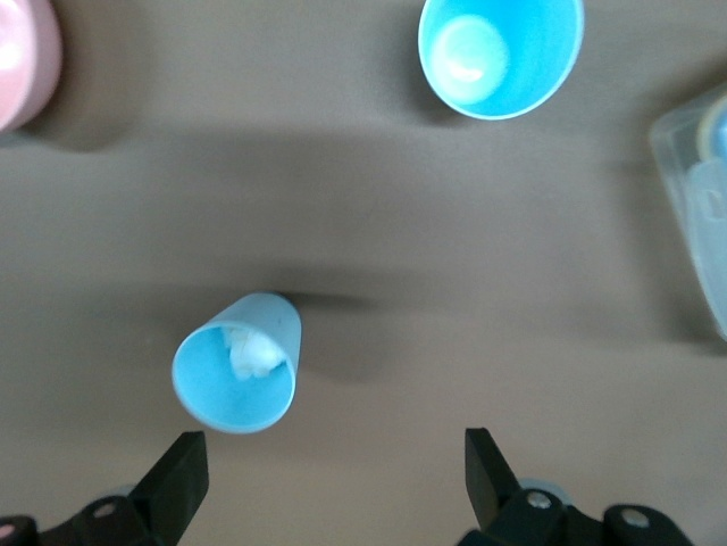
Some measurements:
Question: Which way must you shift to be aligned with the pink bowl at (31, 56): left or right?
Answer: left

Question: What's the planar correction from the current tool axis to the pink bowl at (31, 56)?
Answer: 7.6 inches to the left / 7.1 inches up

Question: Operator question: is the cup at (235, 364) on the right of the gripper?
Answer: no

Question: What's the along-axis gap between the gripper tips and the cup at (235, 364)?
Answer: 6.5 inches

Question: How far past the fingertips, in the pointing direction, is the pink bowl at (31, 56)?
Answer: 5.0 inches

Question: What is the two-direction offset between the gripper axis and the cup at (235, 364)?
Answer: 3.4 inches to the left / 1.0 inches down

